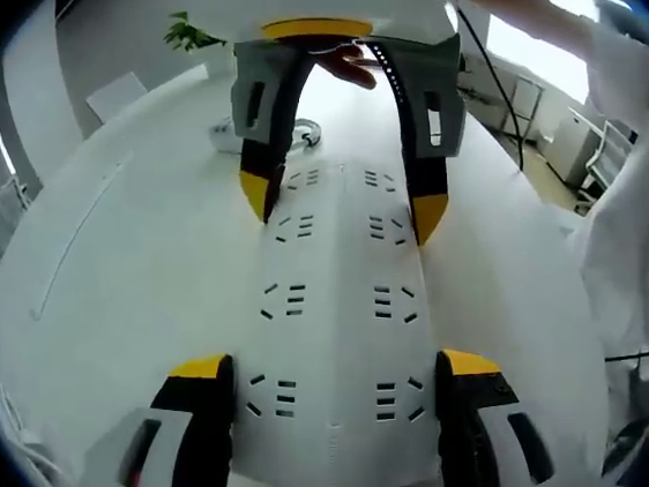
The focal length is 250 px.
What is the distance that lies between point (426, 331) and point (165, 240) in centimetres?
20.0

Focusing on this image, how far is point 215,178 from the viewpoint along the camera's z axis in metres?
0.224

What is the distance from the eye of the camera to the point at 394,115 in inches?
12.16

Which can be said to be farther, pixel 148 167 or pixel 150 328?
pixel 148 167

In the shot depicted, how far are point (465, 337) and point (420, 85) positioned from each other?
0.449 ft

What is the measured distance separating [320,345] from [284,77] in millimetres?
120

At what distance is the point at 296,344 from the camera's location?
9.4 centimetres

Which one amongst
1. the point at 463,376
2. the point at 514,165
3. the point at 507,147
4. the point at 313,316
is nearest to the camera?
the point at 463,376

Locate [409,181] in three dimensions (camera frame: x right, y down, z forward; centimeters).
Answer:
(4.5, -3.3, 12.2)

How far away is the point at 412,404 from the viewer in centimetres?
7.7

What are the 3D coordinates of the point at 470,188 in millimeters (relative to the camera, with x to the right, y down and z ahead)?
(142, -54, 204)

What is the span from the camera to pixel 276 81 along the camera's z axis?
0.096 m

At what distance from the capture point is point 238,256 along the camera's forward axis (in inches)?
6.40

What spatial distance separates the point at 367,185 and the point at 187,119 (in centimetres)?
39.2

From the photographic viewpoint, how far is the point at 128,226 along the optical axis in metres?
0.188

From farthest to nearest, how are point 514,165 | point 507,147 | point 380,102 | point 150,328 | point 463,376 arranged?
point 507,147, point 380,102, point 514,165, point 150,328, point 463,376

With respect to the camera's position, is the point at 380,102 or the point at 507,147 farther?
the point at 507,147

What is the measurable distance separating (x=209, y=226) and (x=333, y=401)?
0.521 ft

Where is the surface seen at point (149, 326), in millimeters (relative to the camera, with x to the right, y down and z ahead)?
(-120, 56, 128)

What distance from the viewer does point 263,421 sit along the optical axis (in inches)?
2.92

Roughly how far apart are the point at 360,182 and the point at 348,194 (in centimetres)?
1.6

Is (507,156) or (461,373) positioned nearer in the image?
(461,373)

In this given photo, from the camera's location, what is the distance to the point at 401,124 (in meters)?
0.106
